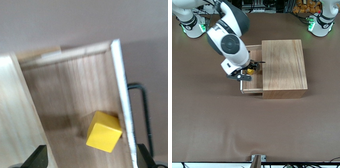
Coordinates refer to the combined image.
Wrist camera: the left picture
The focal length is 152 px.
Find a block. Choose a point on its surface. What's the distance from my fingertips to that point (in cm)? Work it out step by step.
Where the fingertips would meet: pixel (92, 146), depth ≈ 16.4 cm
Block: pixel (104, 132), depth ≈ 27.1 cm
Forward = object depth - fingertip depth = 27.1 - 16.4 = 10.7 cm
Right of the fingertips ≈ 1.5 cm
Down from the fingertips ≈ 1.4 cm
Distance = sqrt(forward^2 + right^2 + down^2) = sqrt(10.7^2 + 1.5^2 + 1.4^2) = 10.9 cm
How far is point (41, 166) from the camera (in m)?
0.133
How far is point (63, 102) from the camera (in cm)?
32.4
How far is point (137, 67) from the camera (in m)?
0.395
